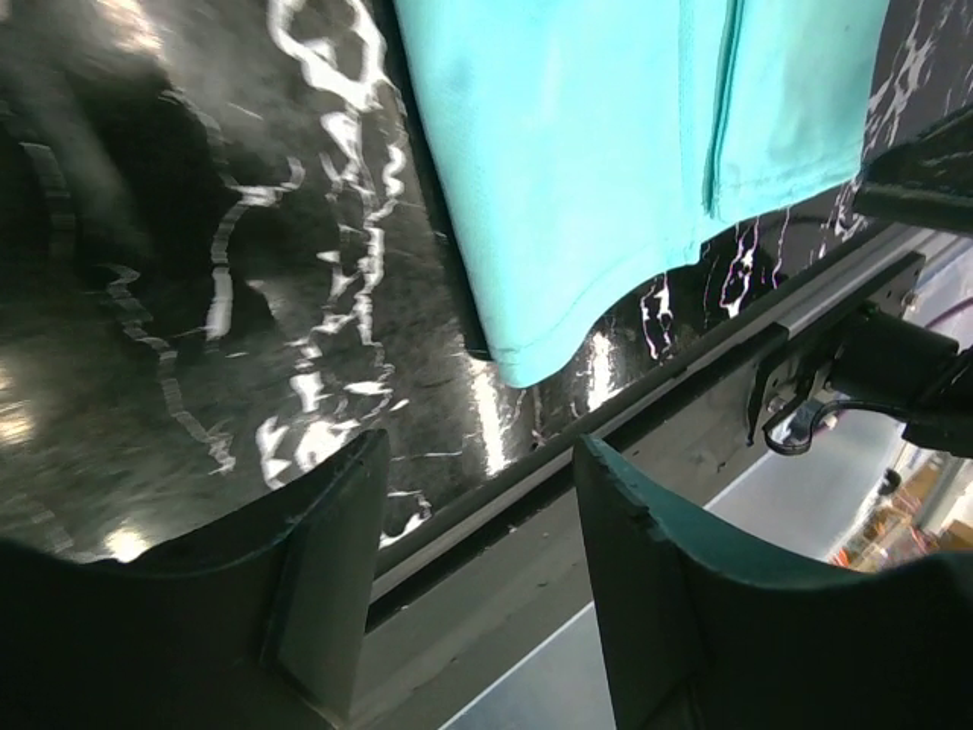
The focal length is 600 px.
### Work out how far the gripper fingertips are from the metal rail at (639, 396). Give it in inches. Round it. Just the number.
7

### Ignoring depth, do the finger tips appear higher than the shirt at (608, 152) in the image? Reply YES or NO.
NO

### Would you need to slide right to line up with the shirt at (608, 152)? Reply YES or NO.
YES

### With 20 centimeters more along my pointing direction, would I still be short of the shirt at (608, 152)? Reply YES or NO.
NO

